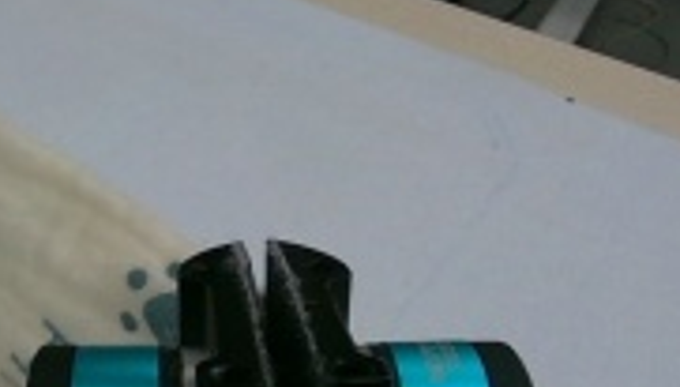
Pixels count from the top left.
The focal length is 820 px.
<question>Which one is farther, camera-wise: pixel (479, 148) or pixel (659, 16)? Answer in a sentence.</question>
<answer>Between pixel (479, 148) and pixel (659, 16), the object deeper in the scene is pixel (659, 16).</answer>
<question>What distance is there between pixel (546, 92) and pixel (456, 257)? Answer in cm. Answer in a sentence.</question>
<answer>The actual distance between pixel (546, 92) and pixel (456, 257) is close to 10.3 centimeters.</answer>
<question>Find the distance between pixel (546, 92) and the camera. Answer in cm. Answer in a sentence.</question>
<answer>The range from the camera to pixel (546, 92) is 33.4 centimeters.</answer>
<question>Depth to pixel (122, 381), please. Answer in cm. Answer in a sentence.</question>
<answer>The camera is separated from pixel (122, 381) by 8.0 centimeters.</answer>
<question>How far apart, point to point, are pixel (482, 193) and pixel (242, 95)? Answer in cm. Answer in a sentence.</question>
<answer>A straight line from pixel (482, 193) to pixel (242, 95) would be 9.4 centimeters long.</answer>
<question>If I drew a straight line from pixel (122, 381) to pixel (479, 148), how long would it be? Answer in cm. Answer in a sentence.</question>
<answer>Between pixel (122, 381) and pixel (479, 148), the distance is 23.4 centimeters.</answer>
<question>camera to pixel (242, 95) distance pls
Answer in cm. Answer in a sentence.</question>
<answer>The distance from the camera to pixel (242, 95) is 30.9 centimeters.</answer>
